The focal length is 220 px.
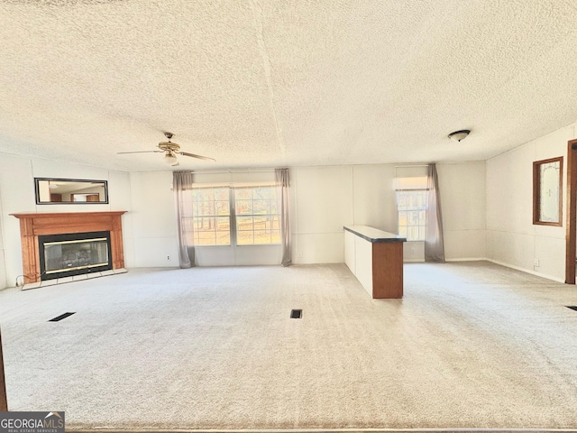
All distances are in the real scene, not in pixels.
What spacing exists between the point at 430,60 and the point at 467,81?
603 mm

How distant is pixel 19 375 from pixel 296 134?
11.8 ft

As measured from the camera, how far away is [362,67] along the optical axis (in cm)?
177

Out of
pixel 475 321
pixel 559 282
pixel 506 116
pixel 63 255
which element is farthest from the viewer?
pixel 63 255

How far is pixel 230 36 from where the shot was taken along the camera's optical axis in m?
1.44

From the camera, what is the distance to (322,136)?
330 centimetres

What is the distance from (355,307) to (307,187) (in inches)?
124

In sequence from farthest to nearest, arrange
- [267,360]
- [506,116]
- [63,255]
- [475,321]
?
[63,255]
[506,116]
[475,321]
[267,360]

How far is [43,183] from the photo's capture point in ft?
14.2

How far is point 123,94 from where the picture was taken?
2.04 m

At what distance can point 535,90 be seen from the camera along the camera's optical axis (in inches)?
89.8

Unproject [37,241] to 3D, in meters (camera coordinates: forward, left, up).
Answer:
(4.18, 4.74, -0.47)

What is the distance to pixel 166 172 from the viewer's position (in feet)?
18.0

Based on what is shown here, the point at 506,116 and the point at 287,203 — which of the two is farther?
the point at 287,203

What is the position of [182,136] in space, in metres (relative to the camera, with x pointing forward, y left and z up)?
(3.11, 1.49, 1.12)

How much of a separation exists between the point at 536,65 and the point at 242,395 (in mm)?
3513

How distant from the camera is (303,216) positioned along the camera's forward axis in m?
5.38

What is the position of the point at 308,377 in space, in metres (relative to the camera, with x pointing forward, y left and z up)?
(1.67, -0.15, -1.21)

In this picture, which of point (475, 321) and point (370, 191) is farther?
point (370, 191)

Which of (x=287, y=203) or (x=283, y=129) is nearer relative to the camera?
(x=283, y=129)

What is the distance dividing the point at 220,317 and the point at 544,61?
13.0ft

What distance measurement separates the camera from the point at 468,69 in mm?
1869

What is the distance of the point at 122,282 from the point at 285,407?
167 inches
